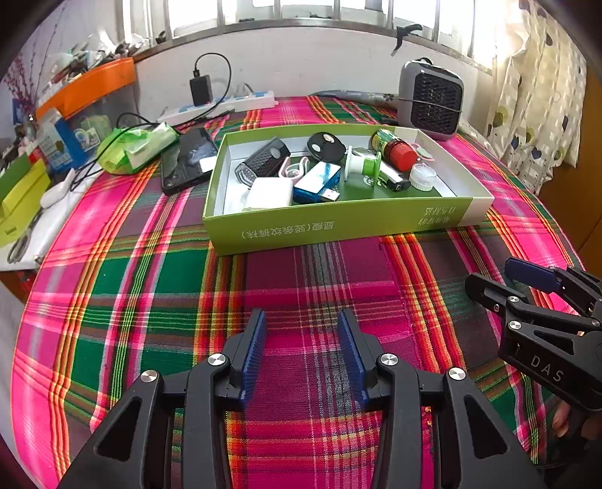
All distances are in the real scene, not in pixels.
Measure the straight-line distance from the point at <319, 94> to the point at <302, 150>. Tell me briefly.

~34.7 centimeters

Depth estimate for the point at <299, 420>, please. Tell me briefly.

Roughly 9.1 centimeters from the viewpoint.

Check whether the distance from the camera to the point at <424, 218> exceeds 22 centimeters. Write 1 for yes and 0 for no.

0

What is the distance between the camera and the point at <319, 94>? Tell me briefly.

Close to 45.8 centimeters.

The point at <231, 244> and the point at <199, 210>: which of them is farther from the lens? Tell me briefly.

It would be the point at <199, 210>.

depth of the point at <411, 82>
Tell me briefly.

The camera is 24.3 centimeters from the point at <411, 82>.

